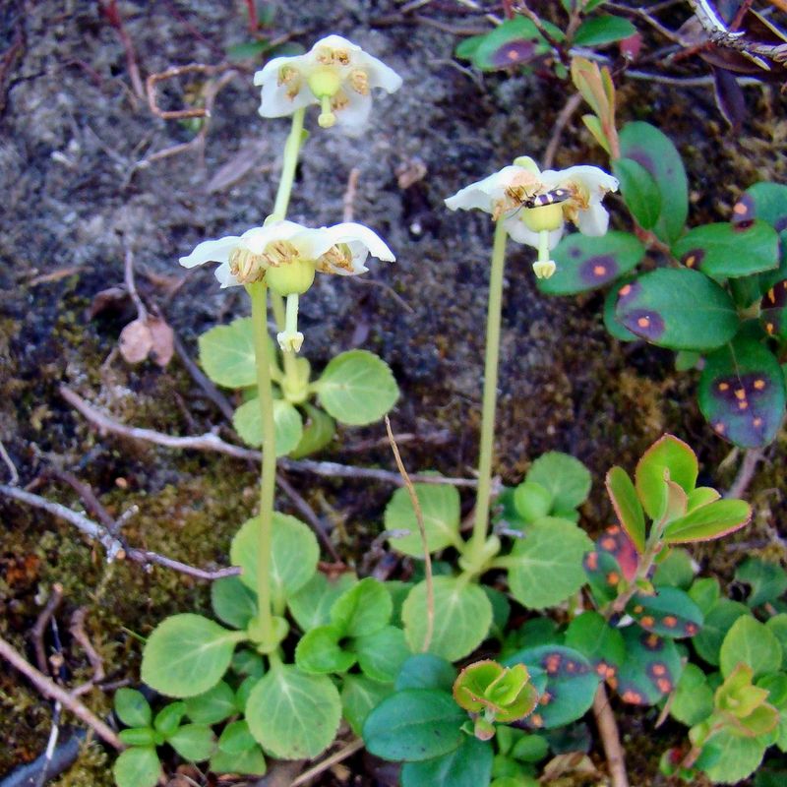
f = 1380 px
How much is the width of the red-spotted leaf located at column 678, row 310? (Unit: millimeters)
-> 9 mm
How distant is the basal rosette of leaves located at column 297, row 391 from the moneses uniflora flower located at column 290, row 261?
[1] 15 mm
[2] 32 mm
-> 2
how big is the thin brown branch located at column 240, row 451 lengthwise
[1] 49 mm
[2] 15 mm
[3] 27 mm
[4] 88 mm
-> 1
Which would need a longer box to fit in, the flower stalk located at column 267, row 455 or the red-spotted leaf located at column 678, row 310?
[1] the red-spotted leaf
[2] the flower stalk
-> 2
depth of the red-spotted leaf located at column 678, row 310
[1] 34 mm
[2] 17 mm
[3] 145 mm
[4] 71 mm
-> 3
